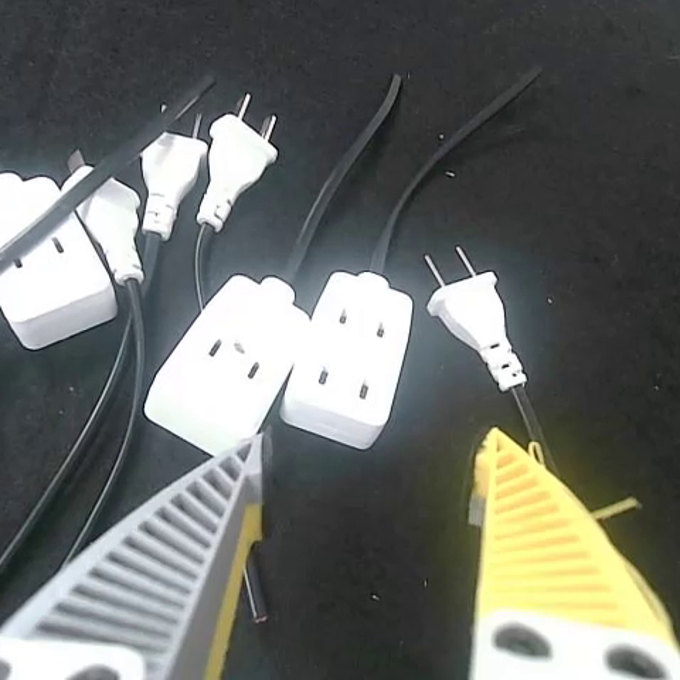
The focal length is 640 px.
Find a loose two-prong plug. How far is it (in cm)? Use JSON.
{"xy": [472, 316], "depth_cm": 21.3}
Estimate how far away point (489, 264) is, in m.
0.239
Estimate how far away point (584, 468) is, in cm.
20.4
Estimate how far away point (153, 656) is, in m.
0.079
